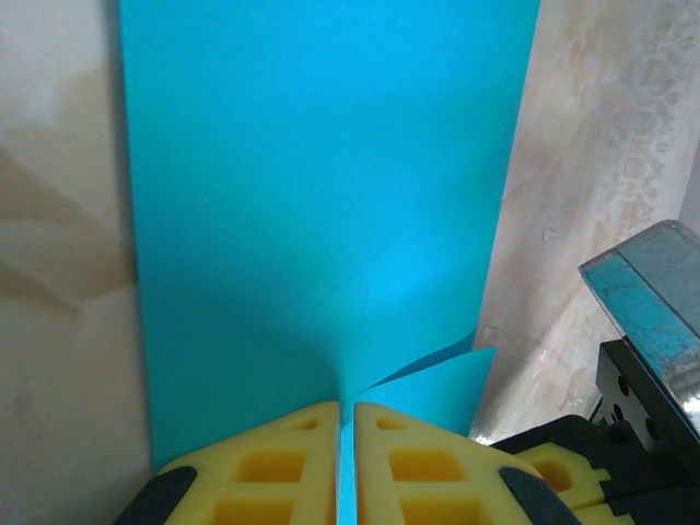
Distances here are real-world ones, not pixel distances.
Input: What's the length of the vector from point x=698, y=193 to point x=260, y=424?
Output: Approx. 25.9 inches
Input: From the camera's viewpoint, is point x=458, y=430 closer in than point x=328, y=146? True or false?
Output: False
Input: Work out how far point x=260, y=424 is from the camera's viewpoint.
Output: Approx. 3.1 inches
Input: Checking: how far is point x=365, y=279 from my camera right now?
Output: Approx. 3.6 inches
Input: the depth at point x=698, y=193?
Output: Approx. 21.0 inches
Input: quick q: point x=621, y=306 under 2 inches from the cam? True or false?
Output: False
